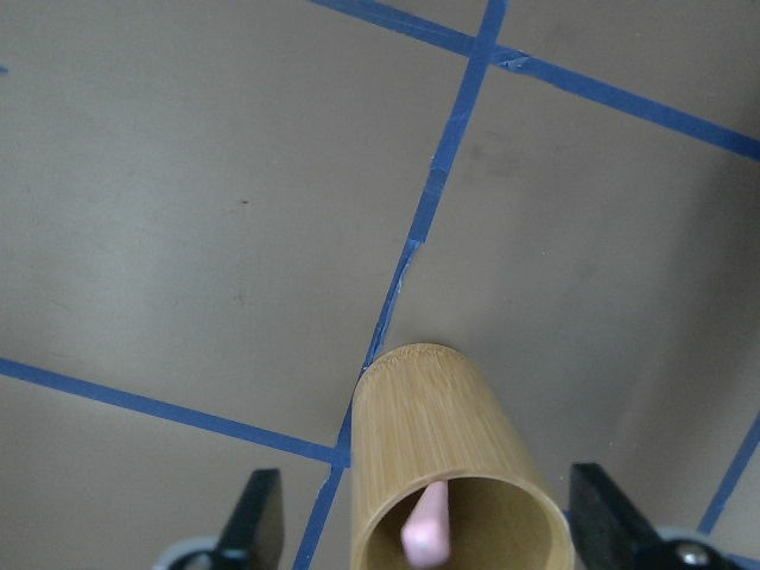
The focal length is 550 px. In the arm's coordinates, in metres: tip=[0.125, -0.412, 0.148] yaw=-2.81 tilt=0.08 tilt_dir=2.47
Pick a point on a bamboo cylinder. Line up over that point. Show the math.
Bamboo cylinder: at (431, 422)
Spot straight below the gripper: (392, 339)
Error right in the image ≈ 0.010 m
Error up in the image ≈ -0.010 m
Image right, in the arm's axes = (cos(yaw), sin(yaw)) = (cos(-2.81), sin(-2.81)) = (-0.946, -0.326)
Image up, in the arm's axes = (-sin(yaw), cos(yaw)) = (0.326, -0.946)
Move = error right × image right + error up × image up = 0.010 × (-0.946, -0.326) + (-0.010) × (0.326, -0.946) = (-0.013, 0.006) m
Target = tip + move = (0.125, -0.412) + (-0.013, 0.006) = (0.112, -0.406) m
Length of the move = √((-0.013)² + 0.006²) = 0.014 m
Already lined up (within 0.02 m)? 0.014 < 0.02, so yes
